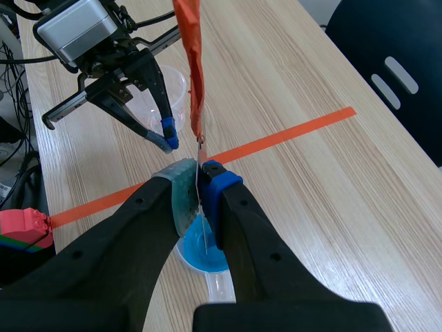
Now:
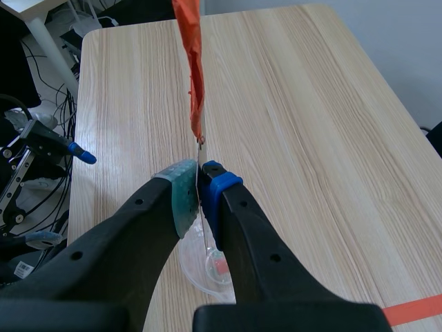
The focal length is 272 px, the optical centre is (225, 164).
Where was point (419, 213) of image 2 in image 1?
[310, 72]
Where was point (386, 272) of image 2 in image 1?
[287, 111]
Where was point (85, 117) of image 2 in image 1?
[29, 43]
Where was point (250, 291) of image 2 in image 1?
on the gripper
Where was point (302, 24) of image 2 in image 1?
out of view
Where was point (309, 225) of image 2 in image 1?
[228, 91]
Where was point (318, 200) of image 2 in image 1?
[235, 74]
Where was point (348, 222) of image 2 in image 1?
[258, 85]
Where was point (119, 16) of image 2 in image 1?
out of view
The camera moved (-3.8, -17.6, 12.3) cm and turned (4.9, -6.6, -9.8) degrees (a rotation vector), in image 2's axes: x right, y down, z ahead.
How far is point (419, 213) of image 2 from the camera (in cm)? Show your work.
Same point in image 1: (310, 72)
Lens distortion: small
With the camera's turn undone = (310, 72) rotated by (-4.9, 6.6, 9.8) degrees = (356, 112)
Parallax in y = 112 - 213 = -101 px
Pixels from centre = 112 - 164 = -52 px
Depth = (focal length × move down - pixels from centre × move ahead) / parallax = (272 × (-17.6) - (-52) × 12.3) / (-101) = (-4787.2 - (-639.6)) / (-101) = -4147.6 / (-101) = 41.1 cm
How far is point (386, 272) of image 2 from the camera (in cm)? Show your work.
Same point in image 1: (287, 111)
Lens distortion: small
With the camera's turn undone = (287, 111) rotated by (-4.9, 6.6, 9.8) degrees = (326, 148)
Parallax in y = 148 - 272 = -124 px
Pixels from centre = 148 - 164 = -16 px
Depth = (focal length × move down - pixels from centre × move ahead) / parallax = (272 × (-17.6) - (-16) × 12.3) / (-124) = (-4787.2 - (-196.8)) / (-124) = -4590.4 / (-124) = 37.0 cm
